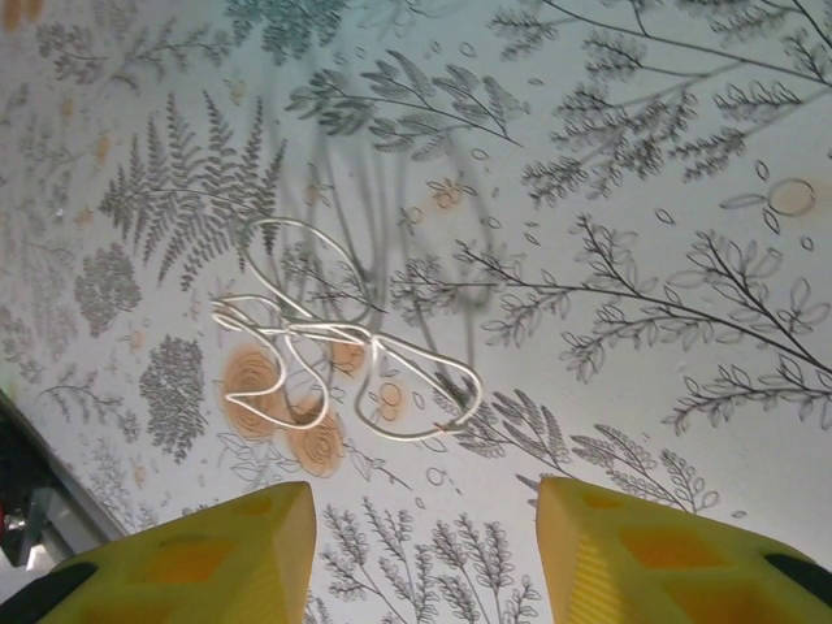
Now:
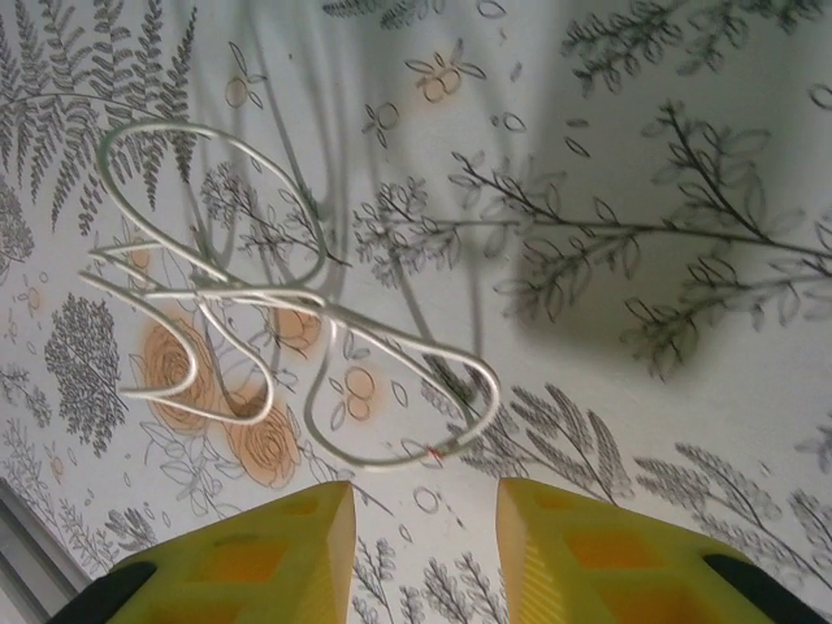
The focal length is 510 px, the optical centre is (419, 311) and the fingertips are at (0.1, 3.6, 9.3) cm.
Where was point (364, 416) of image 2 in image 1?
[392, 418]
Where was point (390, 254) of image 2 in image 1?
[414, 304]
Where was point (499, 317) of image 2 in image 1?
[485, 345]
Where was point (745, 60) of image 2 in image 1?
[622, 193]
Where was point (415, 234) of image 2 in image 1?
[431, 292]
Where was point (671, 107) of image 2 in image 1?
[584, 217]
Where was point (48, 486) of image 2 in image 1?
[130, 492]
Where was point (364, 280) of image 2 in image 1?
[396, 322]
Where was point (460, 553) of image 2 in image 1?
[458, 513]
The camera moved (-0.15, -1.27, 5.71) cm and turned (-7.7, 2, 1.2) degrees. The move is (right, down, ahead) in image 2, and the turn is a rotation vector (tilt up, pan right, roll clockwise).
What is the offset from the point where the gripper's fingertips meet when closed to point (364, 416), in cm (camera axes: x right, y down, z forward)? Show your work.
Same point in image 1: (392, 418)
Lens distortion: small
Corrected for the turn = (392, 418) rotated by (7.7, -2, -1.2) degrees = (376, 349)
Disparity in y = 349 - 416 = -67 px
Pixels from centre = 349 - 311 = 38 px
Depth = (focal length * move down - pixels from centre * move ahead) / disparity = (510 * (-1.27) - 38 * 5.71) / (-67) = (-647.7 - 216.98) / (-67) = -864.68 / (-67) = 12.9 cm
Right of the camera = (x - centre x) * depth / focal length = (364 - 419) * 12.9 / 510 = -1.4 cm
Down from the camera = (y - centre y) * depth / focal length = (416 - 311) * 12.9 / 510 = 2.7 cm
Offset = (right, down, depth) - fingertips = (-1.4, 2.7, 12.9) - (0.1, 3.6, 9.3) = (-1.5, -0.9, 3.6) cm
Between the fingers? no
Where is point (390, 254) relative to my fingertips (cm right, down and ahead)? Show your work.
Same point in image 1: (414, 304)
Lens distortion: small
Corrected for the turn = (414, 304) rotated by (7.7, -2, -1.2) degrees = (395, 235)
Disparity in y = 235 - 254 = -19 px
Pixels from centre = 235 - 311 = -76 px
Depth = (focal length * move down - pixels from centre * move ahead) / disparity = (510 * (-1.27) - (-76) * 5.71) / (-19) = (-647.7 - (-433.96)) / (-19) = -213.74 / (-19) = 11.2 cm
Right of the camera = (x - centre x) * depth / focal length = (390 - 419) * 11.2 / 510 = -0.6 cm
Down from the camera = (y - centre y) * depth / focal length = (254 - 311) * 11.2 / 510 = -1.3 cm
Offset = (right, down, depth) - fingertips = (-0.6, -1.3, 11.2) - (0.1, 3.6, 9.3) = (-0.7, -4.9, 1.9) cm
Between the fingers? no
